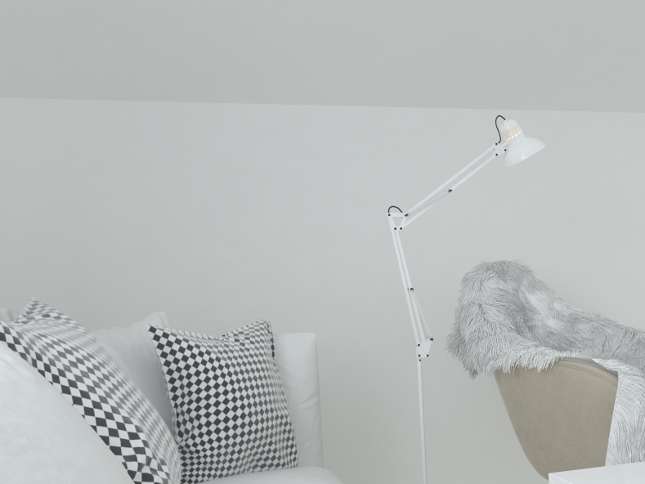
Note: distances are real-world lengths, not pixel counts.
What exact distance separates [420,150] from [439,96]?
0.23m

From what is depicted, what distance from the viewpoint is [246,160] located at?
2.80 m

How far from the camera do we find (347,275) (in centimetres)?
286

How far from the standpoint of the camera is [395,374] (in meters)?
2.87

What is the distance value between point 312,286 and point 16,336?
5.82 ft

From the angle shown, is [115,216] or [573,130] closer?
[115,216]

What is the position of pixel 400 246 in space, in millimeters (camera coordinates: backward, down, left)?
(-2039, 13, -219)

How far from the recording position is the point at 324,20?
256 centimetres

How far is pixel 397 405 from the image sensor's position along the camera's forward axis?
286cm

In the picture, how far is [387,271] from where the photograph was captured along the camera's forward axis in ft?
9.50

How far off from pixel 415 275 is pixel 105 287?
3.92 ft

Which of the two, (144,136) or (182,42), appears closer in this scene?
(182,42)

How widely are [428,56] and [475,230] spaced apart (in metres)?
0.74

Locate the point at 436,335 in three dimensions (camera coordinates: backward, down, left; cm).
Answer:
(-292, 38, -47)

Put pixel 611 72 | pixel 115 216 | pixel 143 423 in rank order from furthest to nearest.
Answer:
pixel 611 72
pixel 115 216
pixel 143 423

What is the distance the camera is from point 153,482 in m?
1.12

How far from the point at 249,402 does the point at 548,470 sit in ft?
2.93

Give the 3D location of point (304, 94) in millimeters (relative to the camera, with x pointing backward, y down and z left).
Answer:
(-2827, -570, 69)

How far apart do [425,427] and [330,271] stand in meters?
0.74

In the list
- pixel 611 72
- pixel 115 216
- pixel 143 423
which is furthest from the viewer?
pixel 611 72

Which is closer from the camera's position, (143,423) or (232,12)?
(143,423)

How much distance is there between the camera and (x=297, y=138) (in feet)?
9.37

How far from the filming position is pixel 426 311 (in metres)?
2.92
